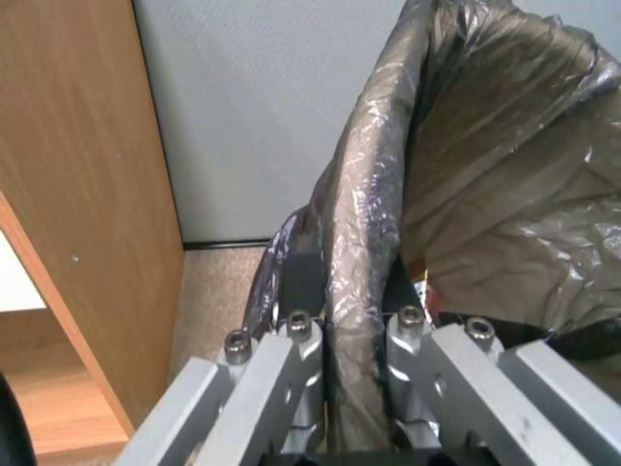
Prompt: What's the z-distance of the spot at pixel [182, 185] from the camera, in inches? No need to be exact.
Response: 24 inches

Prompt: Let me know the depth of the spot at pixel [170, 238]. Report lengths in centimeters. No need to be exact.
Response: 58 centimeters

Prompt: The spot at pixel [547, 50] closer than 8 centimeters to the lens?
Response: No

